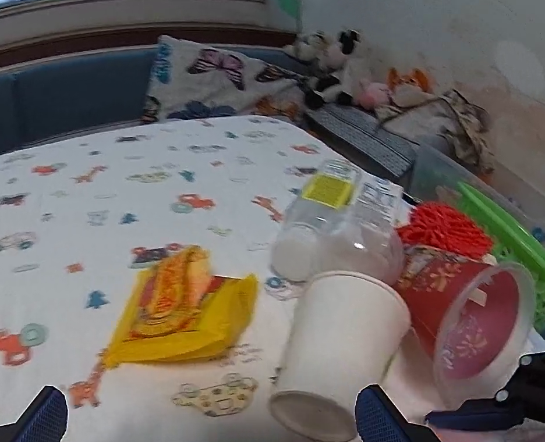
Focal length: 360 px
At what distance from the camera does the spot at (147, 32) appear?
52.5 inches
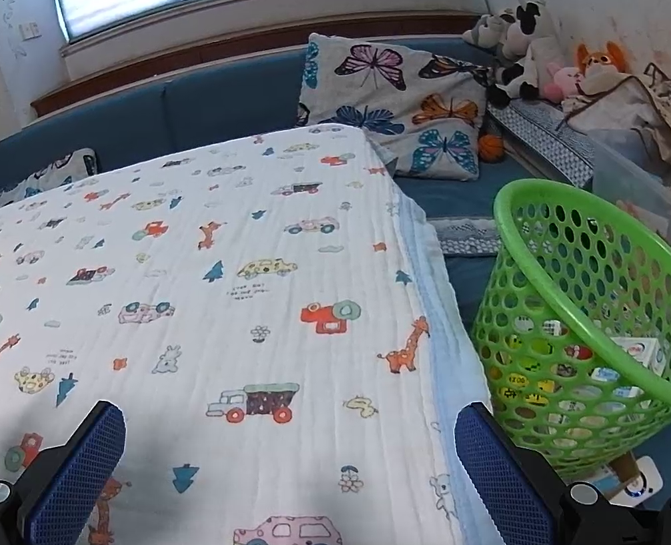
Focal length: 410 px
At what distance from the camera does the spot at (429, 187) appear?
42.5 inches
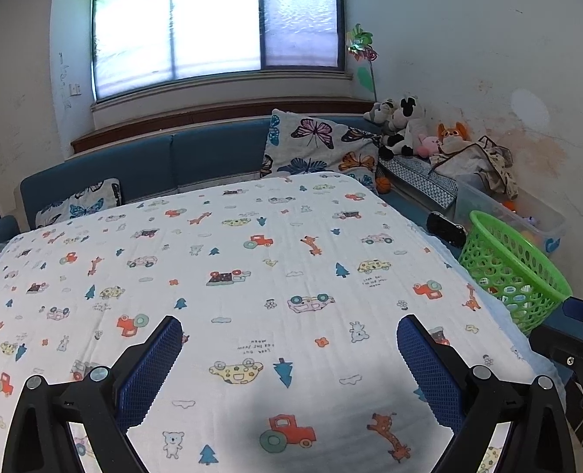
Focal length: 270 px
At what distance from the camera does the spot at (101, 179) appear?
43.5 inches
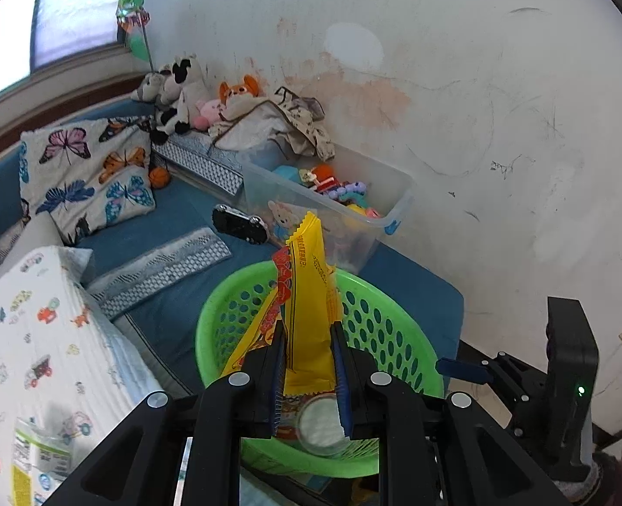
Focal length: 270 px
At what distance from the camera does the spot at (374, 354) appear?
14.1 inches
